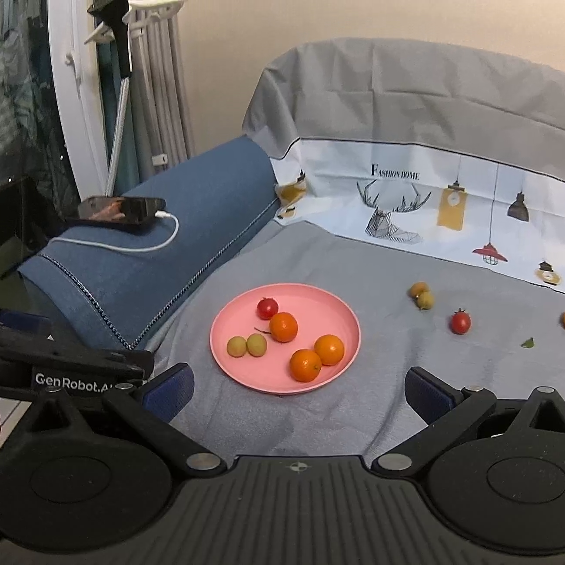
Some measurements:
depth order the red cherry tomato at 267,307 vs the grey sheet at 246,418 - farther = the red cherry tomato
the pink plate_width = 0.199 m
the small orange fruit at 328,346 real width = 0.034 m
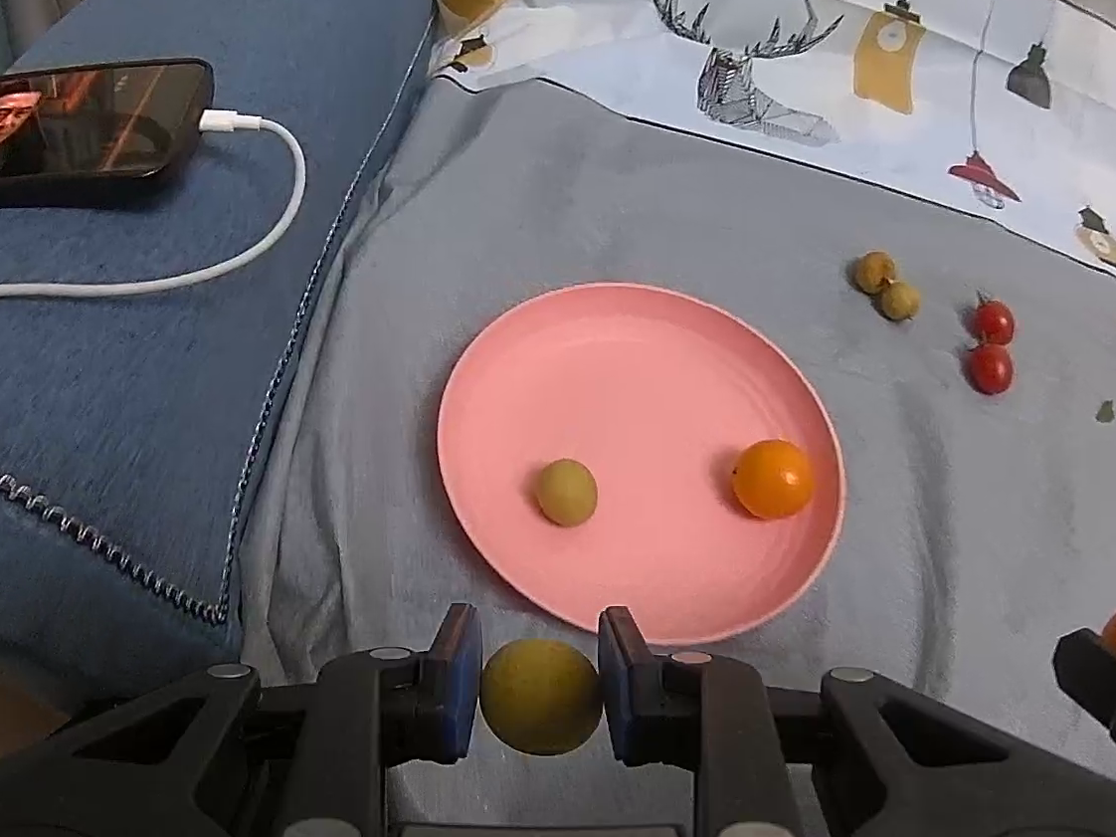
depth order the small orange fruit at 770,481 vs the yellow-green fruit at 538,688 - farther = the small orange fruit
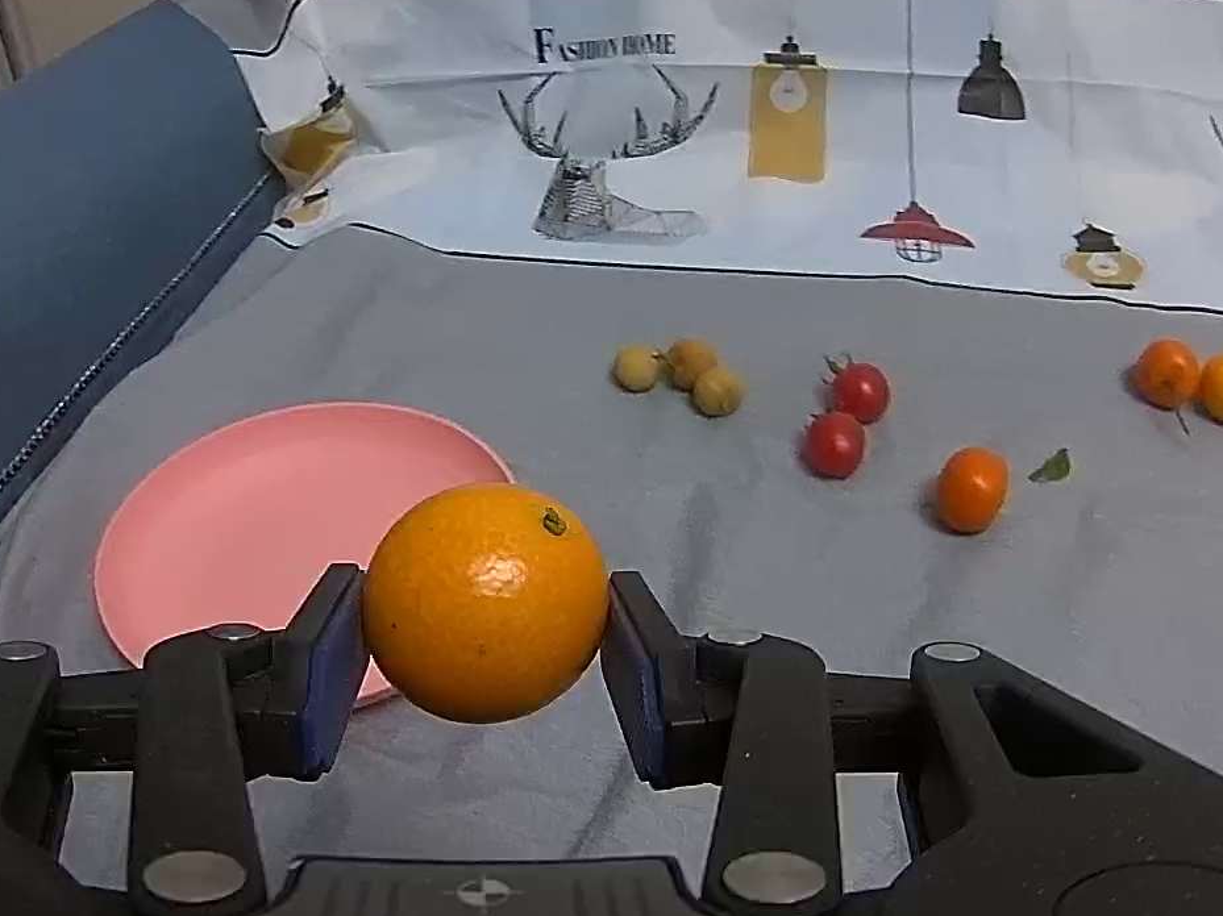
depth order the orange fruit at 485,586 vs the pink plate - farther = the pink plate
